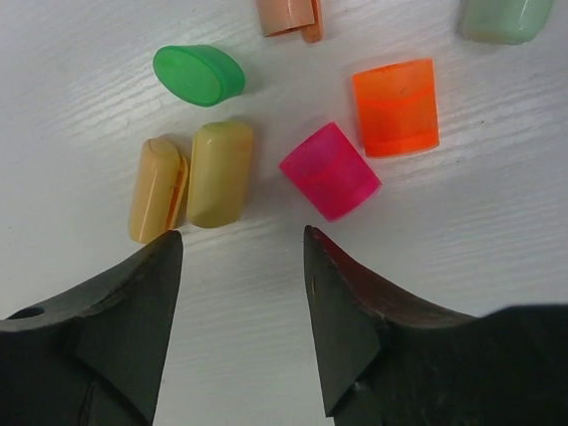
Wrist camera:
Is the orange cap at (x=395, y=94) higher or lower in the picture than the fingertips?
The orange cap at (x=395, y=94) is higher in the picture.
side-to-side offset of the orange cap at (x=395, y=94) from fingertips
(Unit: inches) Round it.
2 in to the right to line up with the orange cap at (x=395, y=94).
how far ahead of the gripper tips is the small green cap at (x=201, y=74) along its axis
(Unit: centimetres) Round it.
Roughly 3 cm ahead of the tips.
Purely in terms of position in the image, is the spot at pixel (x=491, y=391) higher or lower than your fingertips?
In the image, the spot at pixel (x=491, y=391) appears lower than the fingertips.
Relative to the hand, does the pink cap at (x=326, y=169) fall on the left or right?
It's right for the pink cap at (x=326, y=169).
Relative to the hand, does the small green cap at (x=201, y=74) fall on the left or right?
It's left for the small green cap at (x=201, y=74).
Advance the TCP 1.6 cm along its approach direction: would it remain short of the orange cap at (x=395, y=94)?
yes
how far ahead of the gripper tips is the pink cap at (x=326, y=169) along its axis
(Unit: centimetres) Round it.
Close to 2 cm.
